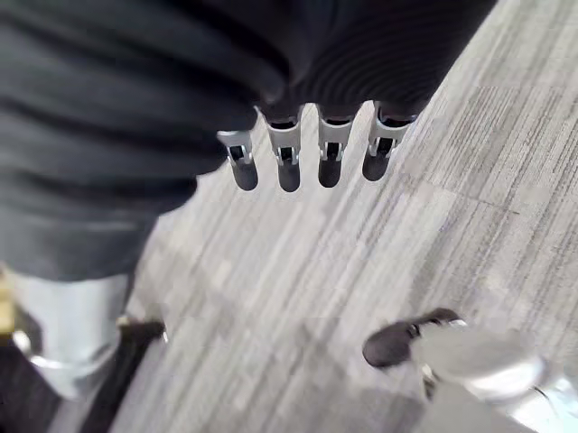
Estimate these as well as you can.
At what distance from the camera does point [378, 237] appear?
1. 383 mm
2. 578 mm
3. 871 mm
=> 2.
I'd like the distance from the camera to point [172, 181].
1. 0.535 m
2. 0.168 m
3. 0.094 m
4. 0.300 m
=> 3.
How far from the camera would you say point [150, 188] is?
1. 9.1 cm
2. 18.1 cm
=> 1.
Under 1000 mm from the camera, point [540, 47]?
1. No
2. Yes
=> 2.
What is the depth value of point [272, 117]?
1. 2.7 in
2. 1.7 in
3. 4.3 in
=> 3.
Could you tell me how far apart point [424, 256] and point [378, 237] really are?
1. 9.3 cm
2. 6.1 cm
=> 1.
